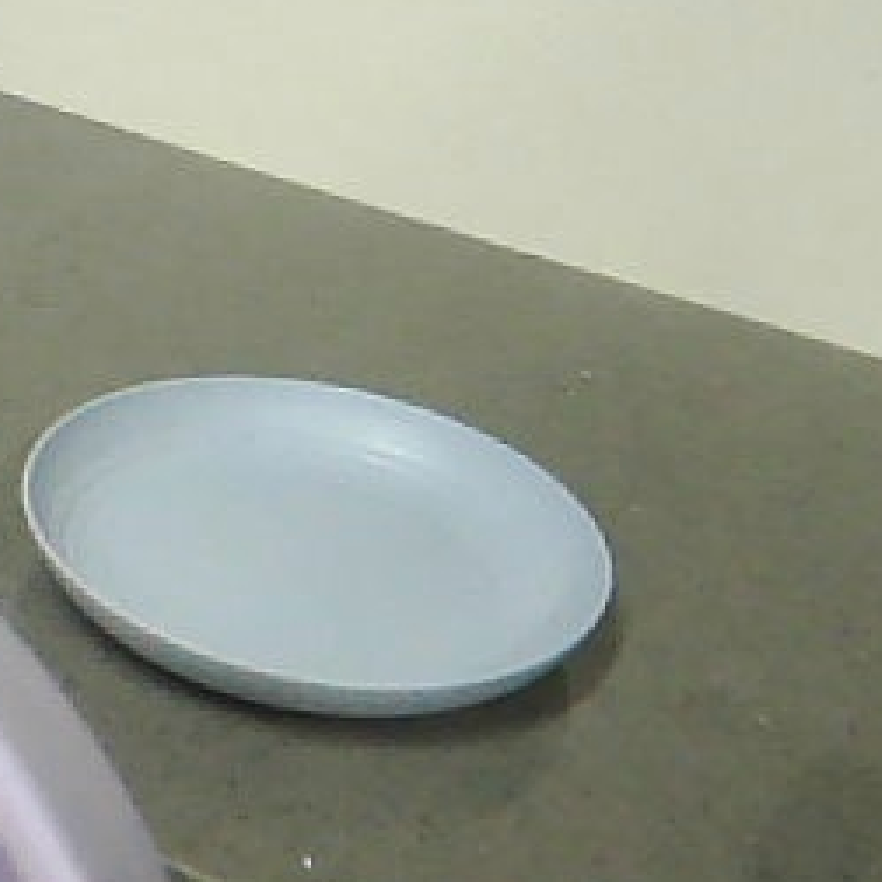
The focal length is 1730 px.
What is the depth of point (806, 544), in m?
0.755
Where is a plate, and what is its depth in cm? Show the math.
Location: (309, 547)
Opposite edges: (24, 494), (606, 600)
Size in the image = √((606 - 24)² + (600 - 494)²) = 592 px
Physical size ≈ 21.7 cm
Distance = focal length × physical size / size in the image = 1730 × 21.7 / 592 = 63.4 cm
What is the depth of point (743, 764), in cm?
60.8
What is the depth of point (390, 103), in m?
1.015
